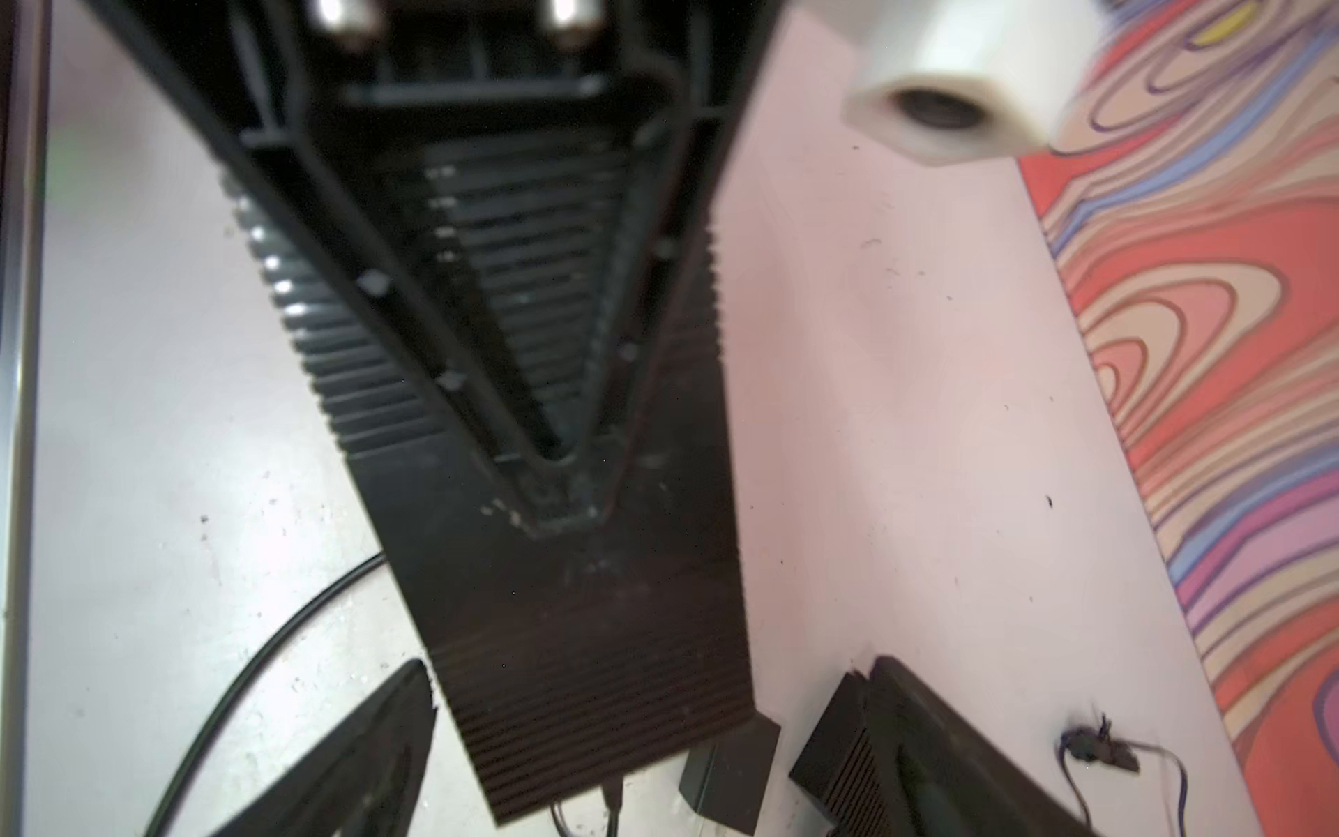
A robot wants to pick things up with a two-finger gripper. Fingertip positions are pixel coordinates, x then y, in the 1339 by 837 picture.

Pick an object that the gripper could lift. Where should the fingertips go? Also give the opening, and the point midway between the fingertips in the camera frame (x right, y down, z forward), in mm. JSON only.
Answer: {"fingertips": [[1087, 698], [1093, 779]], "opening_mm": 46, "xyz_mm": [309, 209, 324]}

